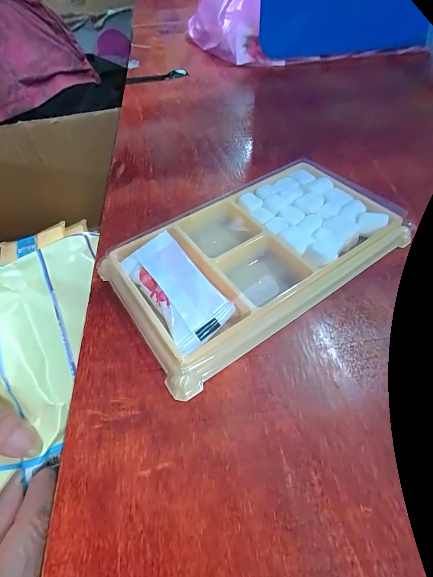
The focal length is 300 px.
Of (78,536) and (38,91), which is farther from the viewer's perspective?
(38,91)

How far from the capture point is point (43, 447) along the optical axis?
0.592 feet

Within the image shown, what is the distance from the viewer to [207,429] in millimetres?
103

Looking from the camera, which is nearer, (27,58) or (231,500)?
(231,500)

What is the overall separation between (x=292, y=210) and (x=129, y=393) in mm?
115

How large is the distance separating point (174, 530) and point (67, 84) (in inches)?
31.38

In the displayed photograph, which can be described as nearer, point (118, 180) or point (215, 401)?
point (215, 401)

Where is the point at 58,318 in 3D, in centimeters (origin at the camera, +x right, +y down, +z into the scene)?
(-11.6, 2.2, 21.9)

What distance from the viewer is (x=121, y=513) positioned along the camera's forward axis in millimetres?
90

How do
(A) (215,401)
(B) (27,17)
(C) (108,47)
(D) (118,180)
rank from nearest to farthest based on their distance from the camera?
(A) (215,401) < (D) (118,180) < (B) (27,17) < (C) (108,47)

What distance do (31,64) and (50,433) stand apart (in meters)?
0.701

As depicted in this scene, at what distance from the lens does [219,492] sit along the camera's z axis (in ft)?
0.303

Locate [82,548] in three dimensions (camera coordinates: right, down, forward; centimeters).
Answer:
(-3.8, 7.4, 8.6)

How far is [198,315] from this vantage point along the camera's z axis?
119 mm

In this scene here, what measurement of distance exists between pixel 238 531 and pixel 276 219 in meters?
0.125

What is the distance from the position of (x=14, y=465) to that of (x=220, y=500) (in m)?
0.158

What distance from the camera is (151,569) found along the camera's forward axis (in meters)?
0.083

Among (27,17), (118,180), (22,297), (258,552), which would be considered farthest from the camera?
(27,17)

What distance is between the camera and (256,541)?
0.085 meters

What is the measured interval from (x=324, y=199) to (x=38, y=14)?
2.515 feet

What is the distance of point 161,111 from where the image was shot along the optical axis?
0.265m

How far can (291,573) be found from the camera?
81mm

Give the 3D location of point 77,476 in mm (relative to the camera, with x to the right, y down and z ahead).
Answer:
(-45, 61, 96)
